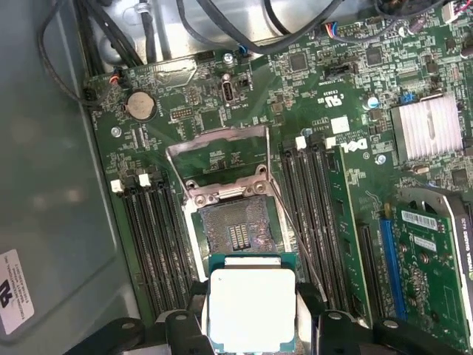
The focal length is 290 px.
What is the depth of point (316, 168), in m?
0.226
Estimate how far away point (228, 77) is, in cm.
21.1
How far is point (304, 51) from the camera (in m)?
0.223
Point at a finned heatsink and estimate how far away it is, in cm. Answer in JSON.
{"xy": [427, 131], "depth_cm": 21.9}
